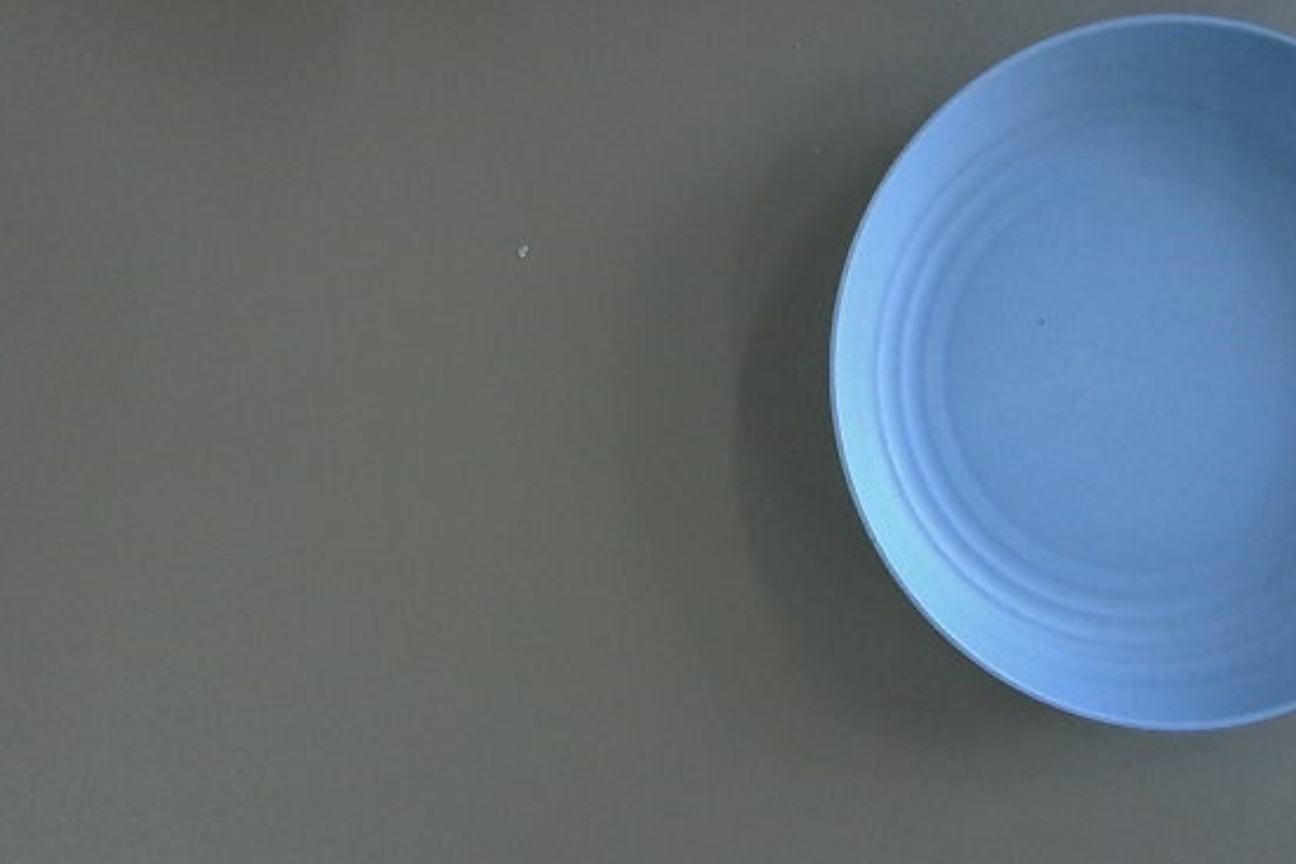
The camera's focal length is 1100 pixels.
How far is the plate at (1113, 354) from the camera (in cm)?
34.8
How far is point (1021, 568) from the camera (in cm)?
35.9
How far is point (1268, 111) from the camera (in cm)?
36.0
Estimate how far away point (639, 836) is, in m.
0.357
